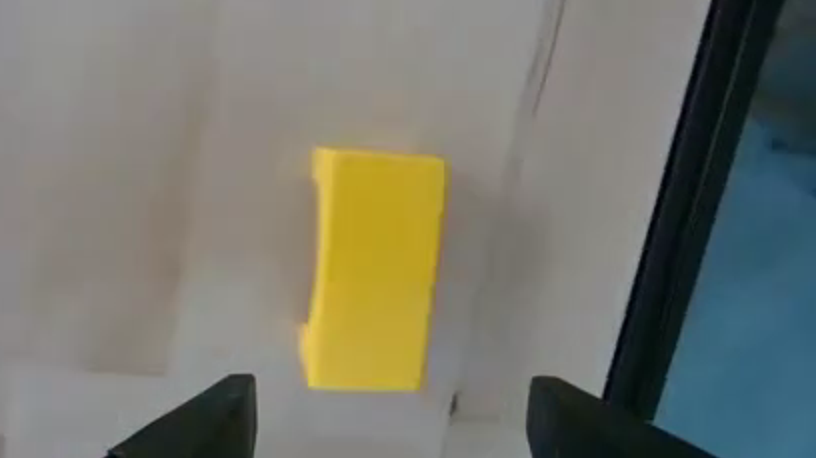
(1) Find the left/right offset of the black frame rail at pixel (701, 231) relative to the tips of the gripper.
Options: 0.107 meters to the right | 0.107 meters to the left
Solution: 0.107 meters to the right
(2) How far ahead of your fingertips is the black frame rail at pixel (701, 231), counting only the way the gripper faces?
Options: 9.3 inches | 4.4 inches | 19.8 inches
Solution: 4.4 inches
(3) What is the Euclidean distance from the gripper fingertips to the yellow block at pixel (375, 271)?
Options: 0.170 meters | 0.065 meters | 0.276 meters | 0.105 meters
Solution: 0.065 meters
